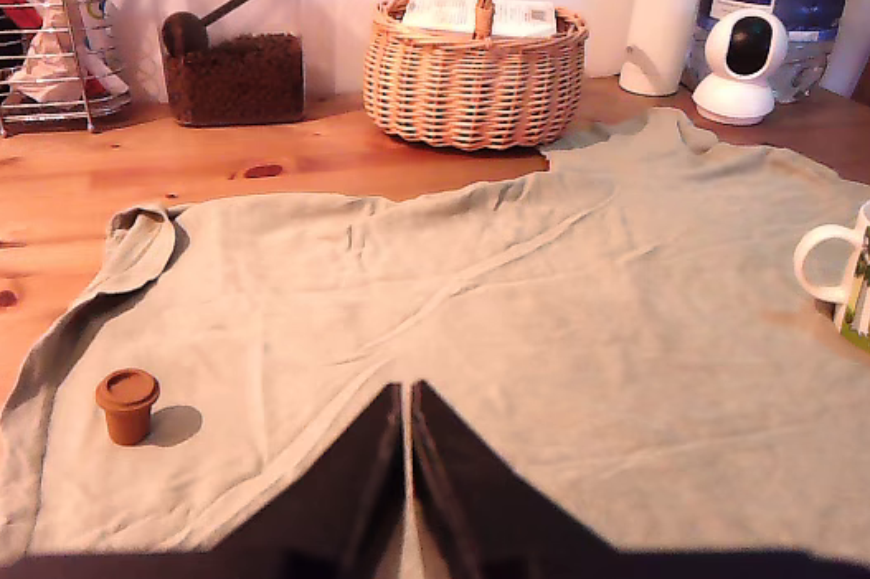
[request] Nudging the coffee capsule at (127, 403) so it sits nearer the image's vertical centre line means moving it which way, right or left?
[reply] right
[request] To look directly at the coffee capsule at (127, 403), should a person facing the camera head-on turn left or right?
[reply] right
